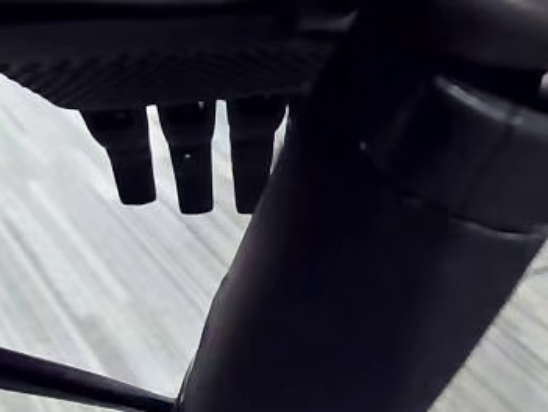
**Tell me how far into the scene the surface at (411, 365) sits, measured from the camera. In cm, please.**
I'd say 7.1 cm.

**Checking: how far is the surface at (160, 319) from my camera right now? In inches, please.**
Approximately 29.8 in.

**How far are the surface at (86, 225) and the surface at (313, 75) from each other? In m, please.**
That's roughly 0.871 m.

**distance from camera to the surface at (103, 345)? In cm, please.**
It's roughly 69.3 cm from the lens.

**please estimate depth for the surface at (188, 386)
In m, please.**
I'd say 0.100 m.

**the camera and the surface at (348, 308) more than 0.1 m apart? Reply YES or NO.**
NO

